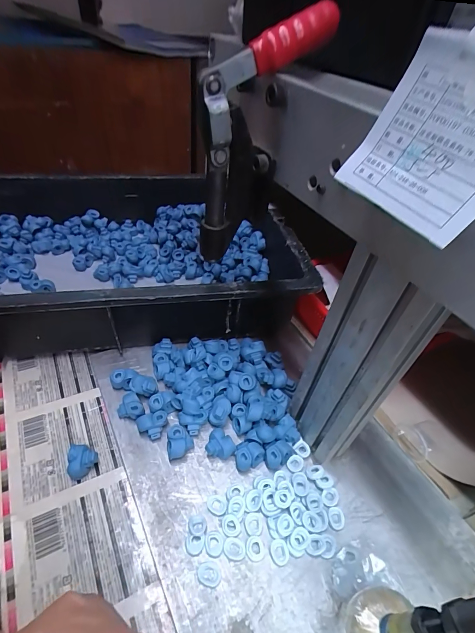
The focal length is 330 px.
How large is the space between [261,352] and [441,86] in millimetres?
274

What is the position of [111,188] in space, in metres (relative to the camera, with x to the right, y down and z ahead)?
(-0.203, -0.204, 0.540)

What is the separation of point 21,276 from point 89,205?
170 millimetres

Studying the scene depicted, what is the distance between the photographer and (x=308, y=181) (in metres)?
0.212

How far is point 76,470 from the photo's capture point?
283 mm

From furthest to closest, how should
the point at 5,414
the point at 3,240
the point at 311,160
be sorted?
the point at 3,240 > the point at 5,414 > the point at 311,160

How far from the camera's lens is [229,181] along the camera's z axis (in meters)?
0.253

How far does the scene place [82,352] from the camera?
380 millimetres

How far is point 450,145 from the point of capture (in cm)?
13.7

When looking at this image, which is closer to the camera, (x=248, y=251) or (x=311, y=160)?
(x=311, y=160)

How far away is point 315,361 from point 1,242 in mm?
482

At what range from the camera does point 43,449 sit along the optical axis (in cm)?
30.3

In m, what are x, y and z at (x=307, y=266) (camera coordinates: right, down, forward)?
(0.080, -0.056, 0.380)

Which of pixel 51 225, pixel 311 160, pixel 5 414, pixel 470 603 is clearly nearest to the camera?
pixel 311 160

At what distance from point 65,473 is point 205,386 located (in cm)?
14.8

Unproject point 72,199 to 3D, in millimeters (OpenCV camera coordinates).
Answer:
(-269, -190, 546)

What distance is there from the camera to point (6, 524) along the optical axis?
0.842ft

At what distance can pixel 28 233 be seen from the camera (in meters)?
0.517

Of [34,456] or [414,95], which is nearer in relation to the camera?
[414,95]

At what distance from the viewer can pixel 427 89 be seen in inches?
5.71

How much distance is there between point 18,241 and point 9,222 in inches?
1.36

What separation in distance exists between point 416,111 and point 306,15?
0.357 feet

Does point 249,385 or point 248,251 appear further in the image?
point 248,251
